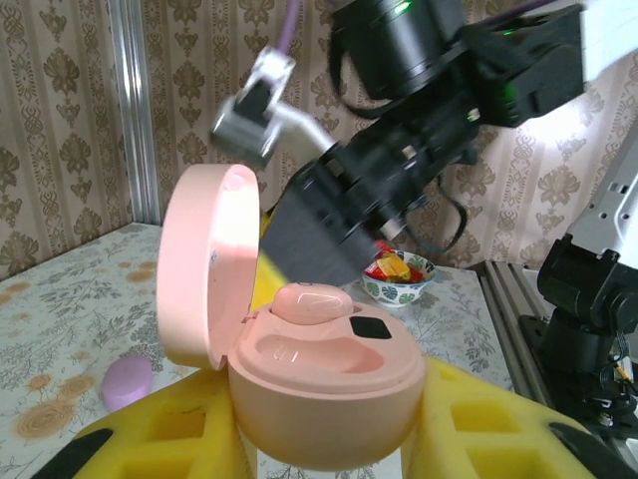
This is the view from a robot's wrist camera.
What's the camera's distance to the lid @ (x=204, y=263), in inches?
About 2.3 in from the camera.

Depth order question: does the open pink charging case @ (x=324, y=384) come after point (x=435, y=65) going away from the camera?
No.

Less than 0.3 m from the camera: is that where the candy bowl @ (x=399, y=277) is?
No.

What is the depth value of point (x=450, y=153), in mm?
Roughly 257 mm from the viewpoint.

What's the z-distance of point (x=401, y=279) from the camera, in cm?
The depth is 55.8 cm.

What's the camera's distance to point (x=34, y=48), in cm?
I'd estimate 58.8 cm.

